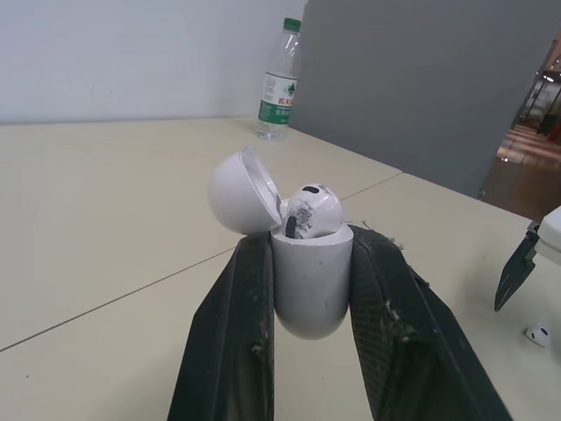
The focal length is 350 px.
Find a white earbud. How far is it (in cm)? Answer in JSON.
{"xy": [314, 210], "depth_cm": 8.2}
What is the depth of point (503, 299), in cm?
29.0
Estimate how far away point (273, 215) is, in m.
0.081
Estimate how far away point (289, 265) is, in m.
0.079
